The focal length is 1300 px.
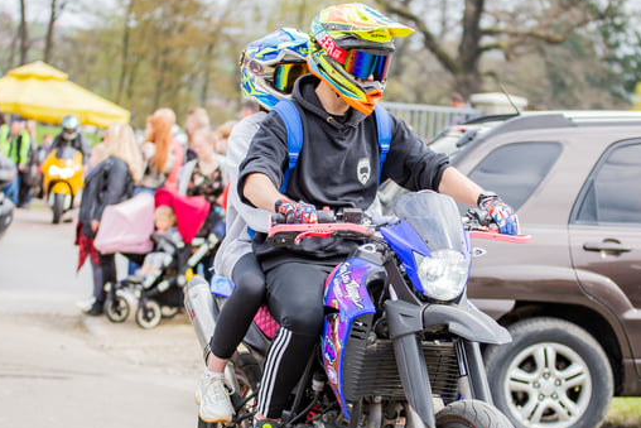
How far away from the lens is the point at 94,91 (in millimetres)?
59751

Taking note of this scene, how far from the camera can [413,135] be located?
17.0 feet

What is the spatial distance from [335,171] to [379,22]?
625 mm

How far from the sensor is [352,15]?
4.68m

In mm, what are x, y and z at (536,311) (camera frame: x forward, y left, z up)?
(7695, -1292, -580)

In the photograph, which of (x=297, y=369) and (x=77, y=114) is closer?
(x=297, y=369)

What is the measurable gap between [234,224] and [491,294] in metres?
2.57

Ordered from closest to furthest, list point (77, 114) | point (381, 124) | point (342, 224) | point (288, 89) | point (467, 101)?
point (342, 224)
point (381, 124)
point (288, 89)
point (77, 114)
point (467, 101)

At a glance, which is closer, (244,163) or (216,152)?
(244,163)

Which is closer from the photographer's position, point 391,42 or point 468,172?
point 391,42

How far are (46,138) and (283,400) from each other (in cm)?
3815

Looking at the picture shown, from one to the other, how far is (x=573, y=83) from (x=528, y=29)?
85.3 feet

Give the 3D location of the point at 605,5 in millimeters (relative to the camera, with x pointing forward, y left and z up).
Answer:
(41463, -9124, 6677)

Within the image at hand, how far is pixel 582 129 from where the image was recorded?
791cm

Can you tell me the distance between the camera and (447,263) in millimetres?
4306

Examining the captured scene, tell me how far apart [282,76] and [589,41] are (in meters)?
61.2

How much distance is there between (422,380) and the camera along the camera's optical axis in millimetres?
4292

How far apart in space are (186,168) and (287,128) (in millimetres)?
8127

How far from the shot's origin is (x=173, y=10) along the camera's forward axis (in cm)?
5552

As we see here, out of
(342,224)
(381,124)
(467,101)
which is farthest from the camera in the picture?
(467,101)

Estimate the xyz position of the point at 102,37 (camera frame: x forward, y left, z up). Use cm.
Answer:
(5711, 948, 770)

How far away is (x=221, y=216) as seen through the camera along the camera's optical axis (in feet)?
41.8

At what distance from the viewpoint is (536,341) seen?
7505 millimetres
